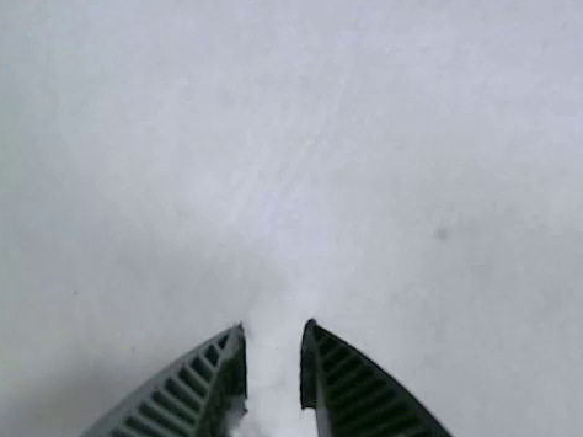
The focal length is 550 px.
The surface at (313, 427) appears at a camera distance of 151 millimetres.
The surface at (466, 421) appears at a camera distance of 161 millimetres.
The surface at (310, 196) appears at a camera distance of 177 millimetres.
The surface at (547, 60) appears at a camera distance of 214 millimetres.
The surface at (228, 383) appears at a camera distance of 113 millimetres.
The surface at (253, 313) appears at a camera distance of 160 millimetres.
